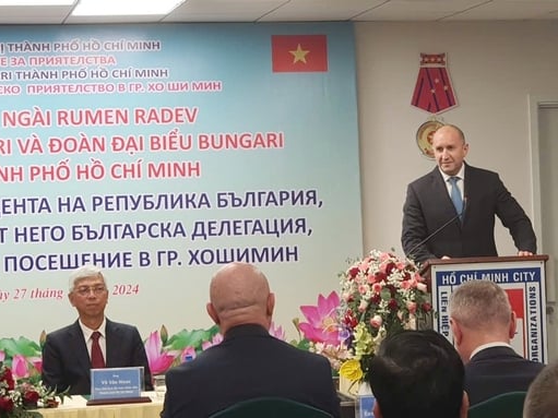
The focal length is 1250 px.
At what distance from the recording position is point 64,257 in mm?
7800

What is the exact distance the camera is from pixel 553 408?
207 centimetres

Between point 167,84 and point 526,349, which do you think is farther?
point 167,84

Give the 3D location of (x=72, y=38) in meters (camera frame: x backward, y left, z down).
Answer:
(-7.88, 1.29, -1.06)

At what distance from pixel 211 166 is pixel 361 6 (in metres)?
1.39

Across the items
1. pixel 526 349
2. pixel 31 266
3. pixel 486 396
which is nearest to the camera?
pixel 486 396

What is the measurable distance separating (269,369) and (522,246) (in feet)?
10.1

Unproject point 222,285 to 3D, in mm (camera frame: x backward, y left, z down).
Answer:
(-3948, 178, 240)

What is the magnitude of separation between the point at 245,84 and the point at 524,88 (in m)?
1.93

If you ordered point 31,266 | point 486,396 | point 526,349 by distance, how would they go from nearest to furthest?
1. point 486,396
2. point 526,349
3. point 31,266

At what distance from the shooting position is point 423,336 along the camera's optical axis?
105 inches

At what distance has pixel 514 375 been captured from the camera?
3.66 m

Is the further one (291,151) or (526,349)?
(291,151)

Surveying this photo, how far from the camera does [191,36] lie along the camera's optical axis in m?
8.02

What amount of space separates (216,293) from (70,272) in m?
4.01

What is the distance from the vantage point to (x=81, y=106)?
7852mm

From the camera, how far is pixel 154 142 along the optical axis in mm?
7930

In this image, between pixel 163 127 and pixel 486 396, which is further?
pixel 163 127

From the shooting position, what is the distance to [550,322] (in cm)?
859

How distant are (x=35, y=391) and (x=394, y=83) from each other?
400 centimetres

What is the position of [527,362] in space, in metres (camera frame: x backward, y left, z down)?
(-3.72, -0.74, 0.46)

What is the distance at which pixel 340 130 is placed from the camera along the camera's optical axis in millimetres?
8116

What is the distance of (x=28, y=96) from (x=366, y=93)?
2.17 metres
